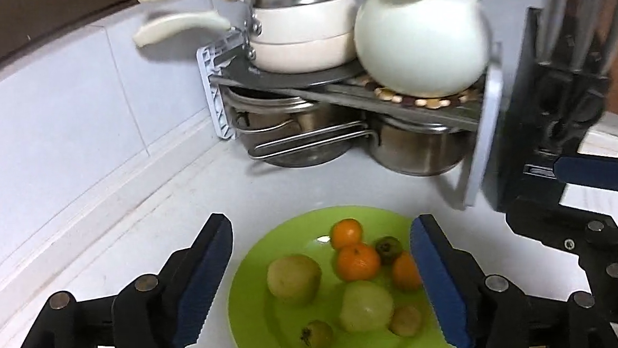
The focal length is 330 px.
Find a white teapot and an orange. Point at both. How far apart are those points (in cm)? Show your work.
White teapot: at (420, 28), depth ≈ 27.5 cm
Orange: at (358, 262), depth ≈ 27.7 cm
Gap across the image ≈ 21.9 cm
Depth gap = 27.7 − 27.5 = 0.2 cm
Distance = √(gap across the image² + depth gap²) = √(21.9² + 0.2²) = 21.9 cm
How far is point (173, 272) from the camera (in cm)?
7.9
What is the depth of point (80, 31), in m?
0.32
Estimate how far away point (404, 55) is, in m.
0.29
